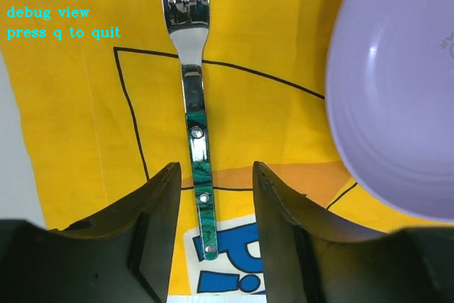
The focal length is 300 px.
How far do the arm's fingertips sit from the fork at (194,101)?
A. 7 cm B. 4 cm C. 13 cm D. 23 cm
B. 4 cm
